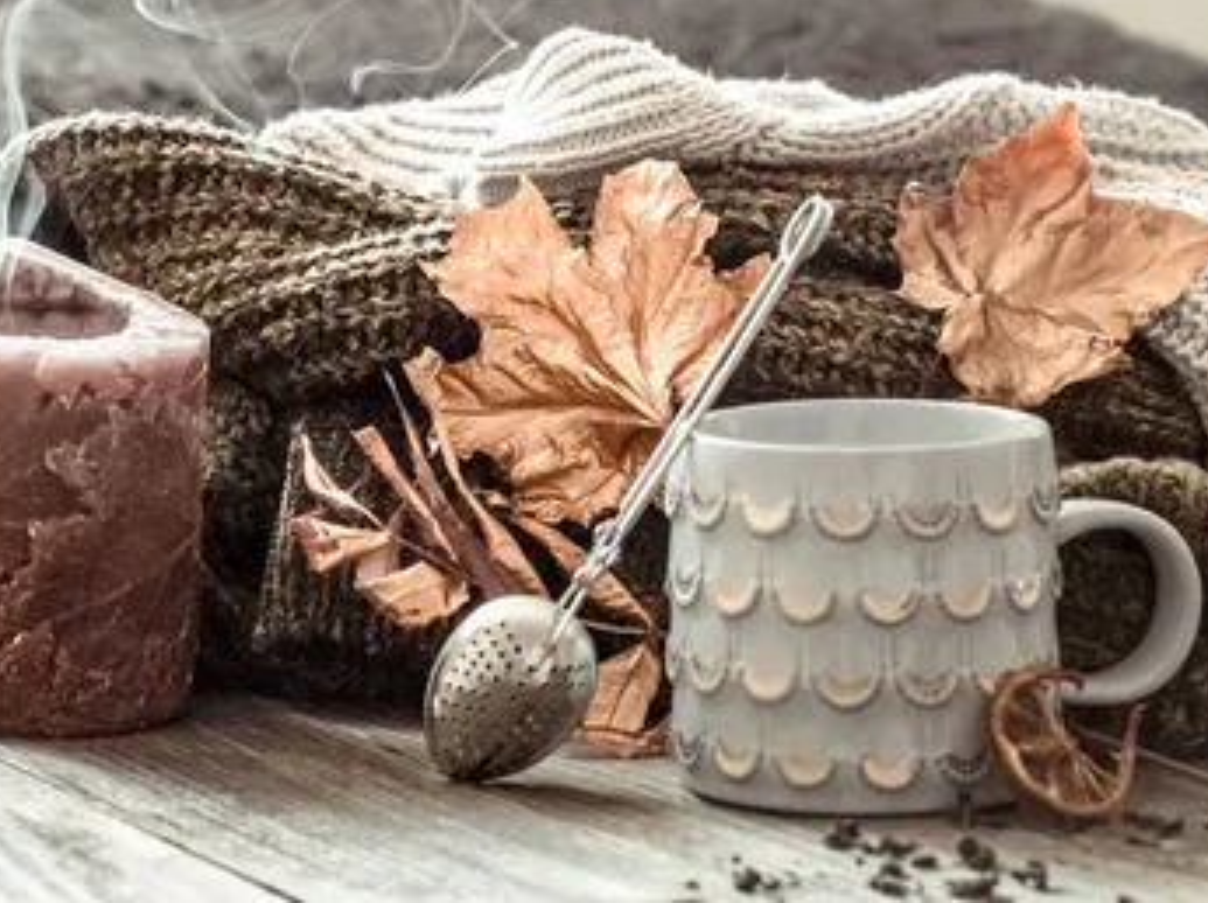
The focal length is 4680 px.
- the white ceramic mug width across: 12 centimeters.
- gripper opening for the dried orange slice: 4 centimeters.
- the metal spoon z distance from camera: 110 centimeters.
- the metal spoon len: 16 centimeters.
